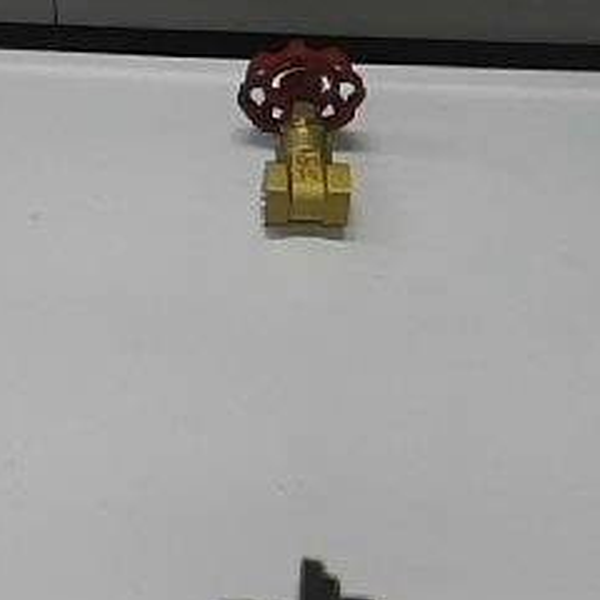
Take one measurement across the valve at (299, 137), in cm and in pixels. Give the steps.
Actual size ≈ 7.2 cm
Edges: (296, 222), (303, 44)
Size in the image = √((303 − 296)² + (222 − 44)²) = 178 px
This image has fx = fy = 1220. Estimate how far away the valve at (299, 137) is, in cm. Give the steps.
Distance = focal length × actual size ÷ size in the image = 1220 × 7.2 ÷ 178 = 49.3 cm
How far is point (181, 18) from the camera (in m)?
0.570
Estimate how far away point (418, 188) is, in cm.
51.7
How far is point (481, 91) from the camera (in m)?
0.568
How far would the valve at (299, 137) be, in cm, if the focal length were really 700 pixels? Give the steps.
Distance = focal length × actual size ÷ size in the image = 700 × 7.2 ÷ 178 = 28.3 cm
